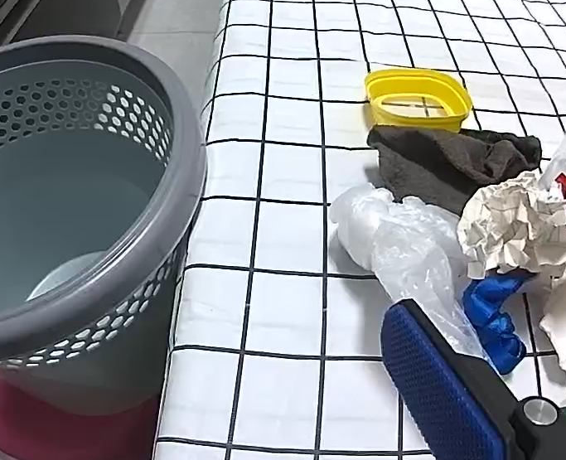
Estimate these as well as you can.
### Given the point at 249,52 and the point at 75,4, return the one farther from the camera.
The point at 75,4.

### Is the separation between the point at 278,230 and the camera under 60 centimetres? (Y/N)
Y.

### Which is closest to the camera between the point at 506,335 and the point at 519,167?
The point at 506,335.

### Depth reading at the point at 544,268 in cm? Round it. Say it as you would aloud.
Twenty-two centimetres.

